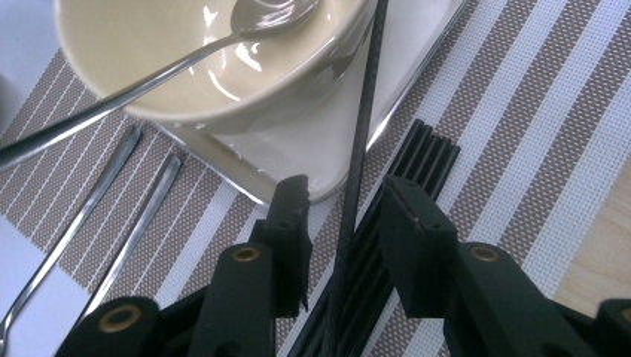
**Depth-wise, which is further back, point (x=548, y=289) or point (x=277, y=225)?**
Point (x=548, y=289)

**How far is the striped mat at (x=521, y=112) from where the picture was taken?**
5.6 inches

**What's the distance from my viewpoint to the bowl at (x=148, y=42)?**
5.7 inches

**Quick one: depth of point (x=203, y=220)?**
6.5 inches

**depth from camera for point (x=424, y=87)**
6.0 inches

**What's the depth of point (x=372, y=100) in this frame?**
6.0 inches

**How far is point (x=40, y=197) from where the picture was taken?**
7.5 inches

